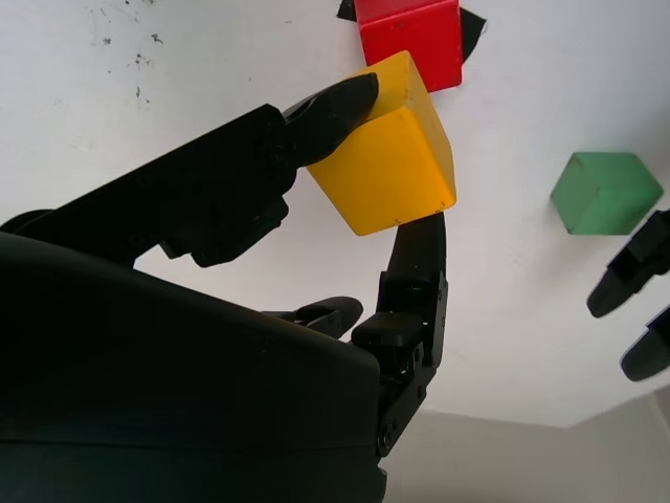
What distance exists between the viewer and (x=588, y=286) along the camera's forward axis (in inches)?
17.93

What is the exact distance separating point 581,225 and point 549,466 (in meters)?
0.89

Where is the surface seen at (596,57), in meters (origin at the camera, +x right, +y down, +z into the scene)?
(0.161, -0.125, 0.260)

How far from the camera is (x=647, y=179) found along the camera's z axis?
11.56 inches

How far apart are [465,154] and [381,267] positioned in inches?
5.90

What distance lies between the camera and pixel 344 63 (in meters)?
0.26

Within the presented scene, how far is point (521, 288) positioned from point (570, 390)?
0.35 metres

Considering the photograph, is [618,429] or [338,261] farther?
[618,429]

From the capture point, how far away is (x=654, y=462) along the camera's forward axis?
103.9 cm

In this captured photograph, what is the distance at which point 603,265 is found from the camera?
42.7 centimetres

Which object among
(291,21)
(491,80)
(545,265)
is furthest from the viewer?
(545,265)

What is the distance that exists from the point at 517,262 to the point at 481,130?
0.17 m

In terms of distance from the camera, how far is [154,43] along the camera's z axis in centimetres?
24.8

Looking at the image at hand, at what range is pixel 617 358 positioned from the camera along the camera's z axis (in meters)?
0.60

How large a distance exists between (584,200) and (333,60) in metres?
0.21

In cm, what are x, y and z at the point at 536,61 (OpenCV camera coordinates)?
(12.3, -12.3, 26.2)

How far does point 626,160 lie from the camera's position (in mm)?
308

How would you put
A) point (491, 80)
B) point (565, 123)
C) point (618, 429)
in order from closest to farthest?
point (491, 80) → point (565, 123) → point (618, 429)

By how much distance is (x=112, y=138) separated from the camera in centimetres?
29.8

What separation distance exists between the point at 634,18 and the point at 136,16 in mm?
294

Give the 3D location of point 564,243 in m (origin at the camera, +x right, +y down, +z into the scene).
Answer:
(0.215, -0.009, 0.399)

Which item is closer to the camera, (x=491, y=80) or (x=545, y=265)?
(x=491, y=80)

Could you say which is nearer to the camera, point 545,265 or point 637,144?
point 637,144
